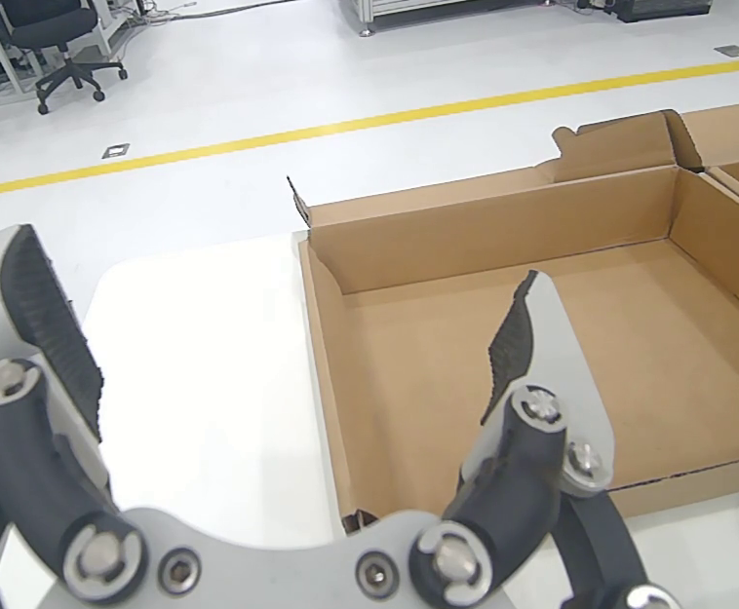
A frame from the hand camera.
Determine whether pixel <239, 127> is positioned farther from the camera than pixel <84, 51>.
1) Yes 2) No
2)
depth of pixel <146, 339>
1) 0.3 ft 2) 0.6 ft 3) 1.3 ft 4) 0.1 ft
3)
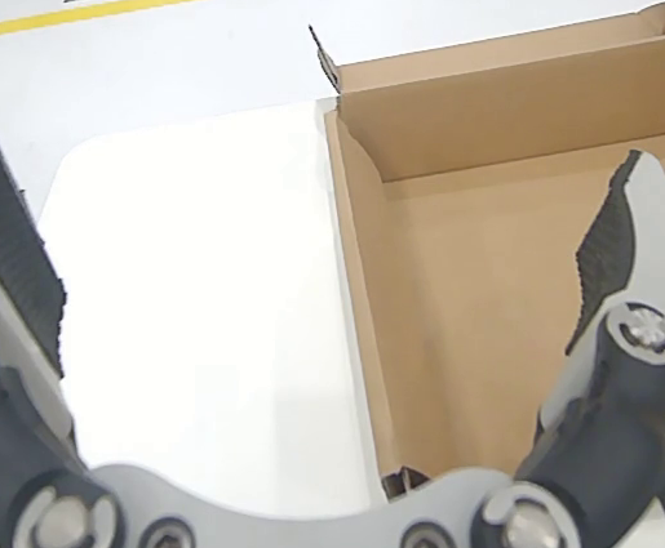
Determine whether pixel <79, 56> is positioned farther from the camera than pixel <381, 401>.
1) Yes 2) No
1)
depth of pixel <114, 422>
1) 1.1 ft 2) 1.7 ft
1)
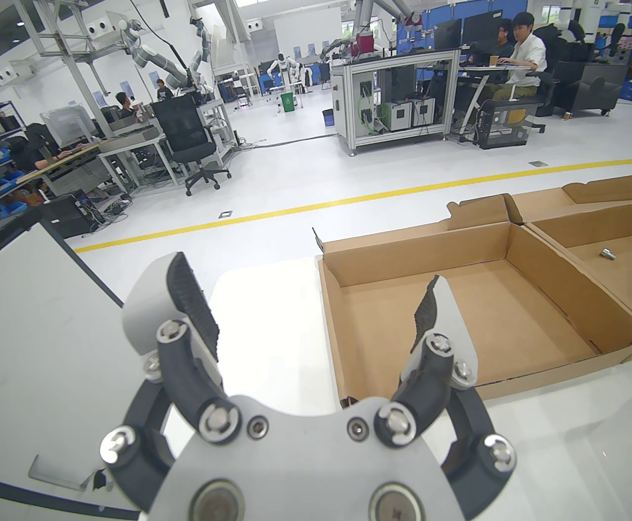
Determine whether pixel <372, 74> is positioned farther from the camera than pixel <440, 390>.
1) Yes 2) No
1)
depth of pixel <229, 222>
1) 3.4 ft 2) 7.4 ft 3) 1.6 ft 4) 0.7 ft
2)
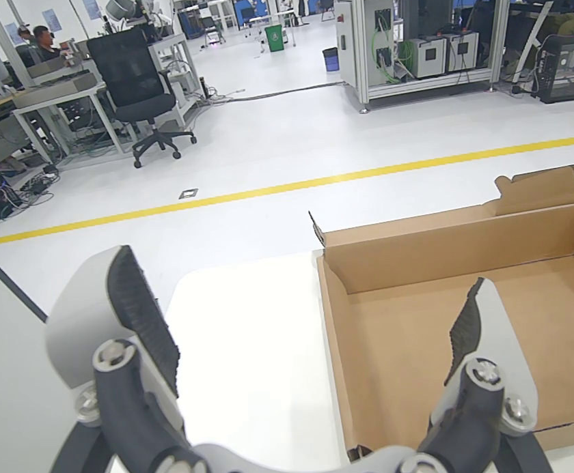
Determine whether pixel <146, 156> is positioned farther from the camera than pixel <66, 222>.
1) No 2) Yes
2)
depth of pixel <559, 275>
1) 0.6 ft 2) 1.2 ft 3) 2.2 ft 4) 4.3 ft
2)
